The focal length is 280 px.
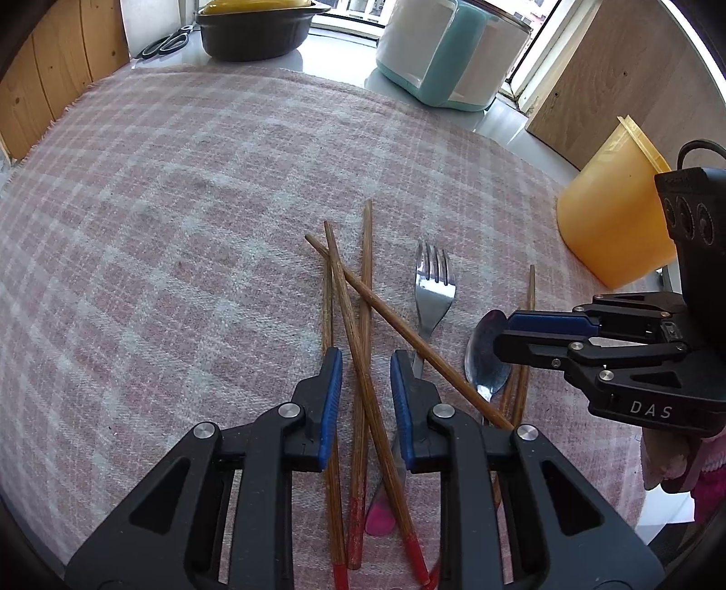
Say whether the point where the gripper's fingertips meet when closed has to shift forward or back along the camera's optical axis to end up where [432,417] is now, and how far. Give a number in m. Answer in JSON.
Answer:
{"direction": "back", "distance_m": 0.056}

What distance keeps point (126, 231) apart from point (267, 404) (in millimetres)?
144

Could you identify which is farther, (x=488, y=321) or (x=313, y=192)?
(x=313, y=192)

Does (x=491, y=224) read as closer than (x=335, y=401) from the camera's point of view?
No

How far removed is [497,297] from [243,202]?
0.18 m

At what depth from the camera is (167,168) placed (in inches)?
6.13

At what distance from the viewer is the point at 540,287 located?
192 mm

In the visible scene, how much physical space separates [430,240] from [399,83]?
0.740 ft

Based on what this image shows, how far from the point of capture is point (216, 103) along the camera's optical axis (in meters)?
0.19

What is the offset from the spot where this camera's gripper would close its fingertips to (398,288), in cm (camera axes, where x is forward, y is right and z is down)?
(3.1, 2.0, -3.4)

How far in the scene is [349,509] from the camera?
10.5 centimetres

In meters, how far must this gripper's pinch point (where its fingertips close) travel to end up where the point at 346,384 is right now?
0.02

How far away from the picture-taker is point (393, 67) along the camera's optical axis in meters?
0.25

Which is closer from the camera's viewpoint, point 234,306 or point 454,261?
point 234,306

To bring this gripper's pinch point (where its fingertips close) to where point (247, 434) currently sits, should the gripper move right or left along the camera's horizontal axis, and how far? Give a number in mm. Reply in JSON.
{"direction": "left", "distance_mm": 35}

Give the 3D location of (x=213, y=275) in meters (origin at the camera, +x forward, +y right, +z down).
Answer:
(0.137, -0.083, -0.006)

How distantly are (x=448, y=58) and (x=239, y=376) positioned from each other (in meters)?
0.29

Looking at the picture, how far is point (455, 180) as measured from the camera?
215 mm

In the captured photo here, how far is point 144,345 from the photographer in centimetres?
11.2

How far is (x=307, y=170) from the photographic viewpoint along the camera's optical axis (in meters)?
0.18

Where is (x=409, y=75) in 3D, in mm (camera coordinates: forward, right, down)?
(244, 51, -236)

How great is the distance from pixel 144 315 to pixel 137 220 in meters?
0.07

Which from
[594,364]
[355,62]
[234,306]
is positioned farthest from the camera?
[355,62]

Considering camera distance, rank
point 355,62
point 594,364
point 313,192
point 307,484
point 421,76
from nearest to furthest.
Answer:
point 594,364 → point 307,484 → point 313,192 → point 421,76 → point 355,62

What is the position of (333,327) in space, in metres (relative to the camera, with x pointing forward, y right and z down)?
(0.143, -0.016, 0.021)

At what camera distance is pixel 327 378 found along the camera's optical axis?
9.8 cm

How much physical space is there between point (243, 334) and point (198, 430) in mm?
70
